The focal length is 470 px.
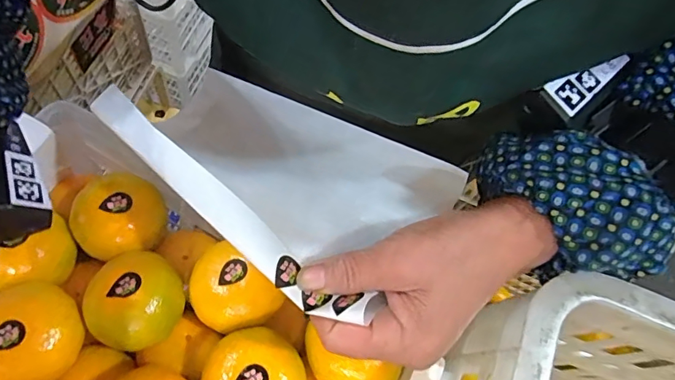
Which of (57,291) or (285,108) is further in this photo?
(285,108)

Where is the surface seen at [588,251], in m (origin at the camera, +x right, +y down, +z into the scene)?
(0.128, 0.032, 0.261)

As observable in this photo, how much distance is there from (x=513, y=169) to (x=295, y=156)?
0.149 metres

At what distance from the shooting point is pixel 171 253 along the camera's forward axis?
36.0 centimetres

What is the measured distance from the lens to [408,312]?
0.812 feet

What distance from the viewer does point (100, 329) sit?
29.4 cm

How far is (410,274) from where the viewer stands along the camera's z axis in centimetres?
24.2

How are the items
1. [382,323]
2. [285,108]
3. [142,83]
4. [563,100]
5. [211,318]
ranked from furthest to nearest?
[142,83]
[285,108]
[211,318]
[563,100]
[382,323]

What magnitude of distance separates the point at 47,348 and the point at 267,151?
0.653 feet

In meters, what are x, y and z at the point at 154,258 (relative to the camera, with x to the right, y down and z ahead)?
(-0.129, 0.049, 0.323)

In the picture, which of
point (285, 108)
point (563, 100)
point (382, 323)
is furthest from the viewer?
point (285, 108)

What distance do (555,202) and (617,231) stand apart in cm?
3.2

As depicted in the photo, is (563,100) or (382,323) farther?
(563,100)

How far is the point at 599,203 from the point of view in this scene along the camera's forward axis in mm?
258

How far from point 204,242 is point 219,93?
122 mm

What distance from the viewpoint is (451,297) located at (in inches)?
9.70

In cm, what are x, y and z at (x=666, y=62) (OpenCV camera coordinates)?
(18.8, -7.3, 29.7)

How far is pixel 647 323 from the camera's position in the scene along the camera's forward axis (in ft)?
0.941

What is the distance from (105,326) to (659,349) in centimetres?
34.3

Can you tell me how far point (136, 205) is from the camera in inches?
13.26

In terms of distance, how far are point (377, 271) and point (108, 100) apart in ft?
0.664

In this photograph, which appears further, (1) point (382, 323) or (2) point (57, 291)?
(2) point (57, 291)

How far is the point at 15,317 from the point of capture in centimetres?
28.1
